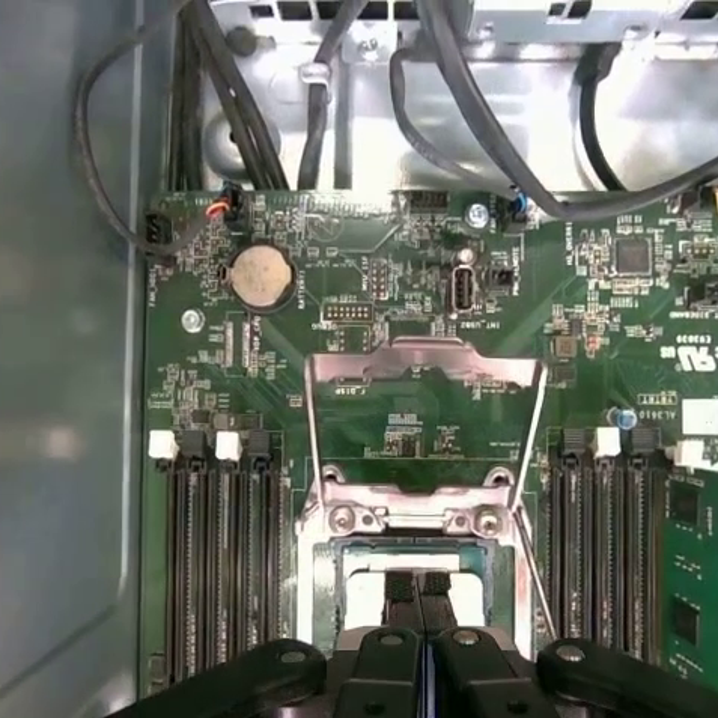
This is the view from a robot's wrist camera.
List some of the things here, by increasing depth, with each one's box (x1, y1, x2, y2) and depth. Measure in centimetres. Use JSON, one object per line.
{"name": "black cable", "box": [388, 48, 516, 199], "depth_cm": 14.9}
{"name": "black memory slot", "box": [592, 459, 614, 646], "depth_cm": 18.7}
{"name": "black memory slot", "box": [643, 464, 665, 664], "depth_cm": 18.7}
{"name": "metal CPU socket bracket", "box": [297, 337, 554, 655], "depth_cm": 18.9}
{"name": "black memory slot", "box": [623, 458, 647, 659], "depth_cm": 19.0}
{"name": "black memory slot", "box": [611, 477, 634, 650], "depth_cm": 19.0}
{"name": "black memory slot", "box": [561, 455, 583, 637], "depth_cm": 19.1}
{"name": "black memory slot", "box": [580, 455, 598, 640], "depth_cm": 19.1}
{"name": "black memory slot", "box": [221, 464, 248, 661], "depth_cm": 19.2}
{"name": "black memory slot", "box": [546, 458, 567, 631], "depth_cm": 19.2}
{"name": "black cable", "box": [573, 44, 626, 191], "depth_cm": 20.4}
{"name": "black cable", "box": [188, 0, 289, 190], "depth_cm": 20.8}
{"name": "black cable", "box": [184, 0, 272, 190], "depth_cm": 21.0}
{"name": "black cable", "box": [298, 0, 367, 190], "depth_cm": 21.5}

